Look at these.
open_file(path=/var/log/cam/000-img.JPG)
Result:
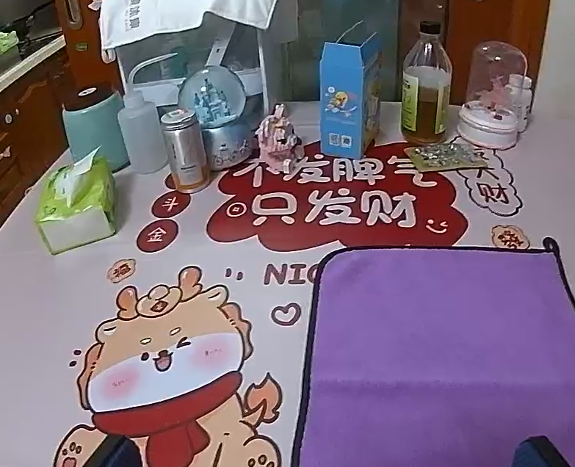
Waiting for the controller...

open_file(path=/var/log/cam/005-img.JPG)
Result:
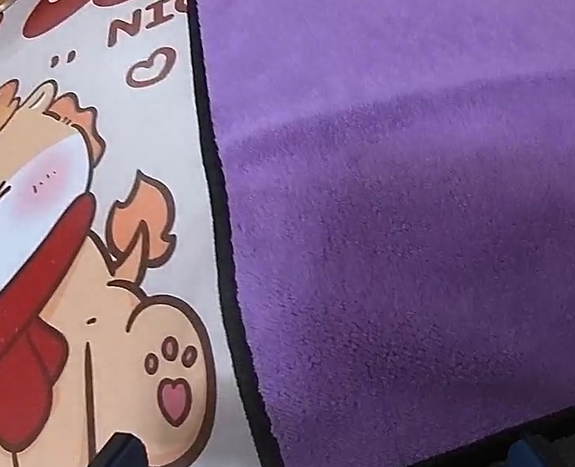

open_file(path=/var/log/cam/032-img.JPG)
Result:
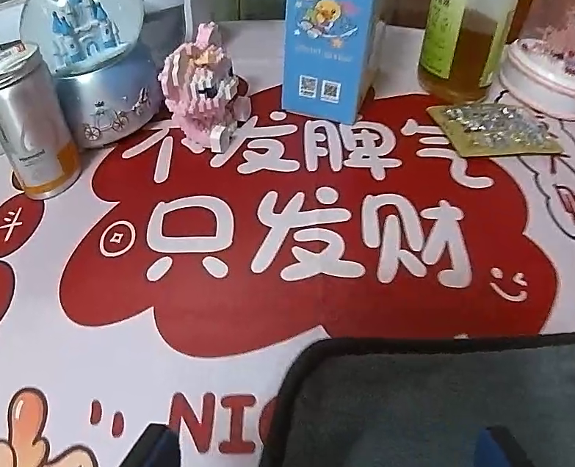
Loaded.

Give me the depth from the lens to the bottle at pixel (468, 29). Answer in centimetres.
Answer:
Approximately 34cm.
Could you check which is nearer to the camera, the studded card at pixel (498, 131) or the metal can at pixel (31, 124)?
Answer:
The metal can.
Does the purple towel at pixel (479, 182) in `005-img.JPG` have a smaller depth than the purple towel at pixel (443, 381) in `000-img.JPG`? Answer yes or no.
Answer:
Yes.
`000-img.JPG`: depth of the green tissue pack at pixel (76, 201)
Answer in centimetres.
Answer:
Approximately 55cm.
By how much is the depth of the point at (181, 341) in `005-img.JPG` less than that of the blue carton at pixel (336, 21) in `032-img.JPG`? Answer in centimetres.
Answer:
14cm.
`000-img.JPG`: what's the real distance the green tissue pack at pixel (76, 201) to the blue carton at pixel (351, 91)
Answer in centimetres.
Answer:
Approximately 39cm.
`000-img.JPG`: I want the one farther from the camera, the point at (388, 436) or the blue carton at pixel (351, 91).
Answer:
The blue carton at pixel (351, 91).
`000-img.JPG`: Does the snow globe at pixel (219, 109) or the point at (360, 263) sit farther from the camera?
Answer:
The snow globe at pixel (219, 109).
